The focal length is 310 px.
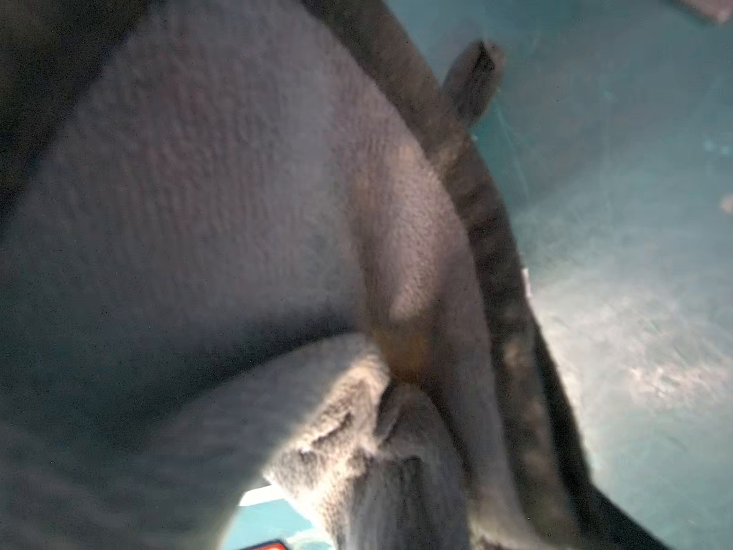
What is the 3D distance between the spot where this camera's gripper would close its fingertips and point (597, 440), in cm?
12.5

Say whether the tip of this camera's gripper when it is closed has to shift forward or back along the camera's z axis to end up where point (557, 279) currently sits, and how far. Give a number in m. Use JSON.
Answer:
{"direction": "forward", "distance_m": 0.035}

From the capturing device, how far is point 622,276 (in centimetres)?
12.4

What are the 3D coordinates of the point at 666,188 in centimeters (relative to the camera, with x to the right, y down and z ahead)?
(10.3, -2.8, 11.1)

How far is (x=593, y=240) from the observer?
0.404 feet

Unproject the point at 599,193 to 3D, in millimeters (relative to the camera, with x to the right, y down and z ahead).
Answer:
(85, -28, 117)

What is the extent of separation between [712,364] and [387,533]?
0.139 m

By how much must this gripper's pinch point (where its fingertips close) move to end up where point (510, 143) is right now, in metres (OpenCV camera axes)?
(0.060, -0.094, 0.023)

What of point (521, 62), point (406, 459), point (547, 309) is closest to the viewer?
point (406, 459)

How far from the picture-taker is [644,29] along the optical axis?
0.323ft

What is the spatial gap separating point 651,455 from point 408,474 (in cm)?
13.5

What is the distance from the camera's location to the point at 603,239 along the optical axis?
12.2cm

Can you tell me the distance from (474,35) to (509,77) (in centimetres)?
1.9

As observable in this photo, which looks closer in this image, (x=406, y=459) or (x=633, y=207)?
(x=406, y=459)

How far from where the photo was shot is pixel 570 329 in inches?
5.42

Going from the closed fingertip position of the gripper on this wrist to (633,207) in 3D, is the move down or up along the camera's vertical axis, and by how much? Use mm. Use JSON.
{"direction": "up", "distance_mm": 69}

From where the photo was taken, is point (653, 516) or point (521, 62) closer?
point (521, 62)

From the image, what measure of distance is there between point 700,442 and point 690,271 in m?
0.071

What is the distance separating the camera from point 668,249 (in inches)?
4.60

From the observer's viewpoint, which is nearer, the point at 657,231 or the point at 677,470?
the point at 657,231

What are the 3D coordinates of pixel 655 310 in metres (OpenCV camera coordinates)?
(0.110, 0.012, 0.125)

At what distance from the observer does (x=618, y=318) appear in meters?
0.130

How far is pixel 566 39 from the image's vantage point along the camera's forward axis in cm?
10.5

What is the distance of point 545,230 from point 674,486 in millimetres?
121

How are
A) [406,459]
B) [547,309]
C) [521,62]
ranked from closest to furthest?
[406,459]
[521,62]
[547,309]

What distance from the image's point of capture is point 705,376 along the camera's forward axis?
12.8 cm

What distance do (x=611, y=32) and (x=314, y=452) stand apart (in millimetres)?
150
